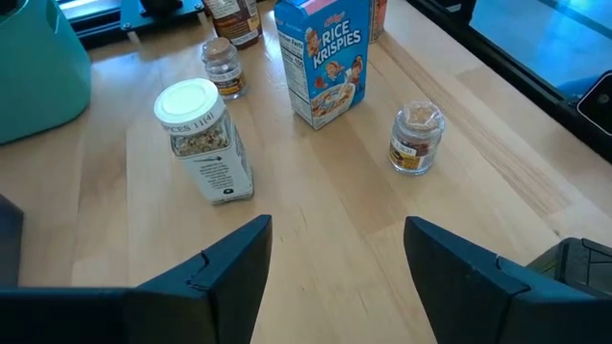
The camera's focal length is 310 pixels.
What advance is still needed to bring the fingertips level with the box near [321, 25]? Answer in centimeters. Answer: 17.4 centimeters
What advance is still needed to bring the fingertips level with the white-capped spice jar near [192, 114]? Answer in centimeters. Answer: 10.4 centimeters
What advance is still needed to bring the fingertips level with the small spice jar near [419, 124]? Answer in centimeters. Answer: 14.8 centimeters
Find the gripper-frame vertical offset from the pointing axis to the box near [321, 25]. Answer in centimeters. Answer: up: 8.4 centimeters
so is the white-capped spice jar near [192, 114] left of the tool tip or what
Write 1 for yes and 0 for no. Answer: 1
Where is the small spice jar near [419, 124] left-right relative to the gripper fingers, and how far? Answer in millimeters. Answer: right: 77 millimeters
